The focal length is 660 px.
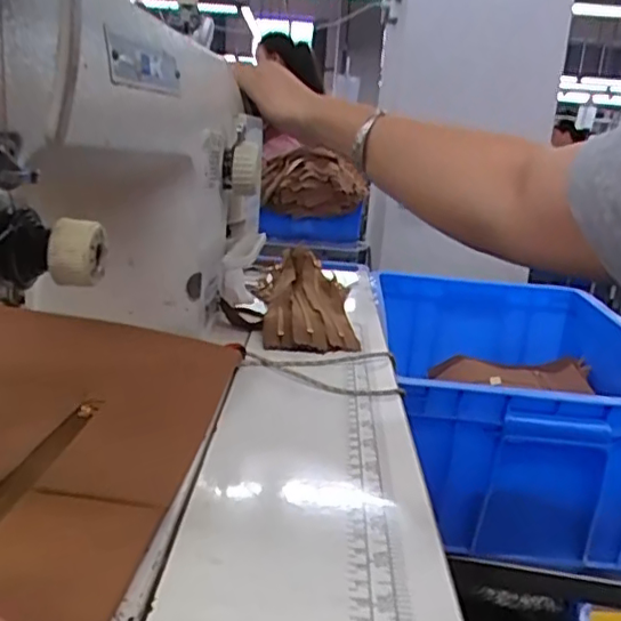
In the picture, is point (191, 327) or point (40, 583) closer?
point (40, 583)

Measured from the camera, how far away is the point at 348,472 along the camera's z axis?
1.088 ft

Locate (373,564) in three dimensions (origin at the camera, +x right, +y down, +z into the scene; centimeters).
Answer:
(2.5, 10.1, 26.3)

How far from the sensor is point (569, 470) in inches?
25.88

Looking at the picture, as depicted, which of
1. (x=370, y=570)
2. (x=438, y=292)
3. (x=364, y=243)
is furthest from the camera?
(x=364, y=243)

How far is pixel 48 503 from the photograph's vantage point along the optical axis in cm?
27.8

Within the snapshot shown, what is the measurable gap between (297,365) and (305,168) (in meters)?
1.98

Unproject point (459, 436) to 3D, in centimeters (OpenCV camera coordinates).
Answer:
(14.8, 12.5, 65.3)

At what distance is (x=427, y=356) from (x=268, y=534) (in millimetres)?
848

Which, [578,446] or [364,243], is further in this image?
[364,243]

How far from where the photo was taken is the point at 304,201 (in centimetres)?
240.1

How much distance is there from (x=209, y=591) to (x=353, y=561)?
5.9 cm

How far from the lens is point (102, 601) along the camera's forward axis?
0.758 ft

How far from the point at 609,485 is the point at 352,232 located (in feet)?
7.14

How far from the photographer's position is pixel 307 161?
238.4 centimetres

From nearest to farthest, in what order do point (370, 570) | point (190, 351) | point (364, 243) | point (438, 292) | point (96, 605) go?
point (96, 605), point (370, 570), point (190, 351), point (438, 292), point (364, 243)

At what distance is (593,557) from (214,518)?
54.7 centimetres

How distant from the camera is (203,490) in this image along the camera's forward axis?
0.30 m

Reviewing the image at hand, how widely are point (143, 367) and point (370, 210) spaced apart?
8.091 feet

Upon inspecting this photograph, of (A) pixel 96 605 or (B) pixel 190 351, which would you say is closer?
(A) pixel 96 605

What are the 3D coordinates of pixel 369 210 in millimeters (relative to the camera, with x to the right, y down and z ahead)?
(252, -429, 2823)

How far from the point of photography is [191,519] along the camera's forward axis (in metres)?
0.28

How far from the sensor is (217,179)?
1.612 feet
